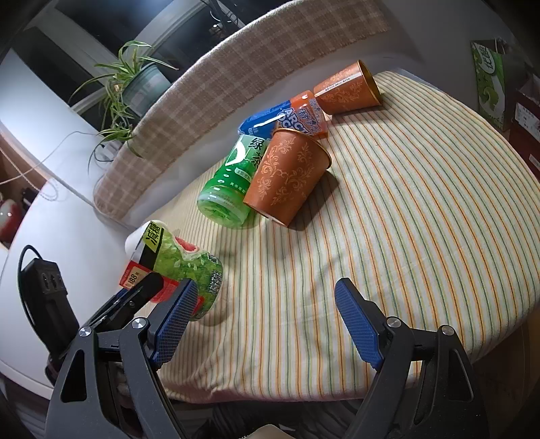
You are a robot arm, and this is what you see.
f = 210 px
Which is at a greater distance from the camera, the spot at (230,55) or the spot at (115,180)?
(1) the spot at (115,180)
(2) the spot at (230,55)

1

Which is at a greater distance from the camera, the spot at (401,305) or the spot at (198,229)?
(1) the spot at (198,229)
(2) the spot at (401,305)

1

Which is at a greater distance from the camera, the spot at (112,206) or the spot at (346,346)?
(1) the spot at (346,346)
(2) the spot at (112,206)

2

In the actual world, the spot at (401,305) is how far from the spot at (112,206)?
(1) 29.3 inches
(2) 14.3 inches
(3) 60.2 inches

1

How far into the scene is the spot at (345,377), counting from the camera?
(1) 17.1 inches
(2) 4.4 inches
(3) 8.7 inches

2

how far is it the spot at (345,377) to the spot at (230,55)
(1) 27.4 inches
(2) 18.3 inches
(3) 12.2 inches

2

